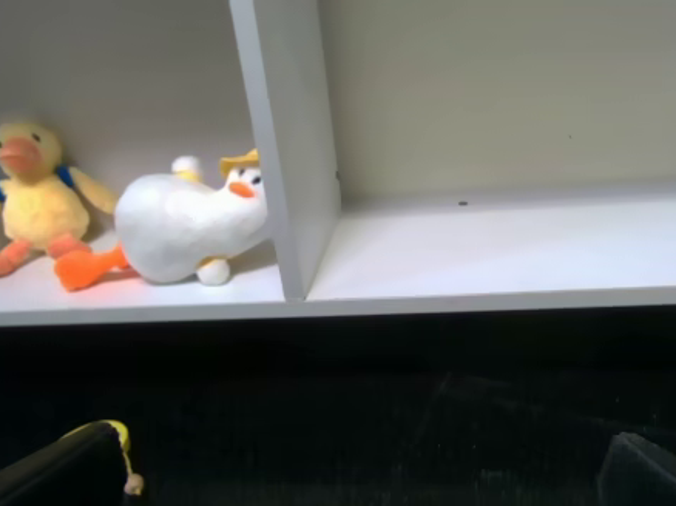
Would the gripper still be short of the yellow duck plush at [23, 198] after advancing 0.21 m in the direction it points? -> Yes
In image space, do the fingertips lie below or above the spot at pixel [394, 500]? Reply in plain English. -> In the 2D image, the fingertips are above the spot at pixel [394, 500].
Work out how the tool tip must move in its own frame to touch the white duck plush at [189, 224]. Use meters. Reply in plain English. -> Using the gripper's own axes, the move from the fingertips to the white duck plush at [189, 224] is 0.122 m left, 0.053 m down and 0.242 m forward.
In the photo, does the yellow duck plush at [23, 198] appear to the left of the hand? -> Yes
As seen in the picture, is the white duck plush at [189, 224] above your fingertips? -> Yes.
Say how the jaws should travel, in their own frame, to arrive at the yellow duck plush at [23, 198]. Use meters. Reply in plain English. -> It's 0.285 m left, 0.061 m down and 0.318 m forward in the gripper's frame.
